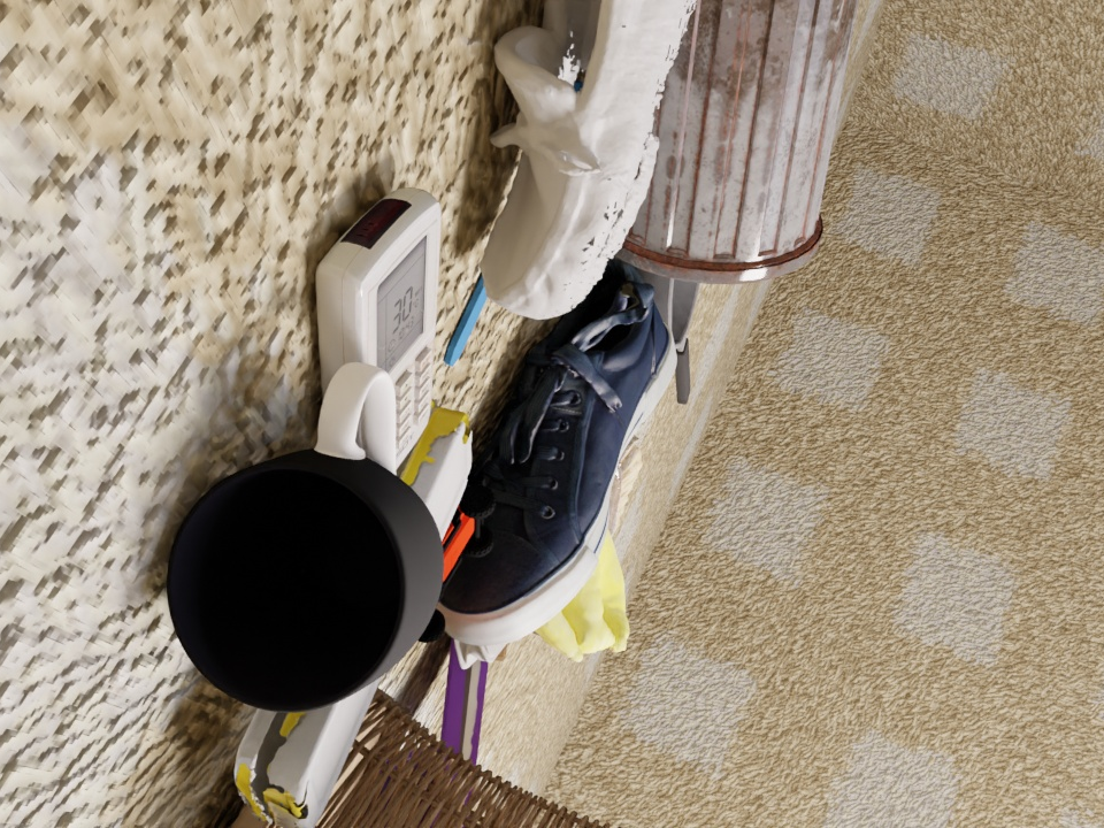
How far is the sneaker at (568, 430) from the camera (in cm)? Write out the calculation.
Edges: (620, 263), (489, 646)
Real size across the view ~ 25.8 cm
Apparent size = sqrt((620 - 489)**2 + (646 - 263)**2) = 405 px
Focal length ~ 1060 px
Depth = focal length * real size / apparent size = 1060 * 25.8 / 405 = 67.5 cm
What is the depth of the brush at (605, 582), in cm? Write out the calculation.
Edges: (621, 466), (537, 635)
Real size across the view ~ 16.2 cm
Apparent size = sqrt((621 - 537)**2 + (635 - 466)**2) = 189 px
Depth = focal length * real size / apparent size = 1060 * 16.2 / 189 = 90.9 cm
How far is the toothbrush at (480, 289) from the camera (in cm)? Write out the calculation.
Edges: (574, 81), (447, 365)
Real size across the view ~ 16.4 cm
Apparent size = sqrt((574 - 447)**2 + (365 - 81)**2) = 311 px
Depth = focal length * real size / apparent size = 1060 * 16.4 / 311 = 55.9 cm
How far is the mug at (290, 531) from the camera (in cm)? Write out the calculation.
Edges: (172, 619), (394, 416)
Real size across the view ~ 11.2 cm
Apparent size = sqrt((394 - 172)**2 + (619 - 416)**2) = 301 px
Depth = focal length * real size / apparent size = 1060 * 11.2 / 301 = 39.4 cm
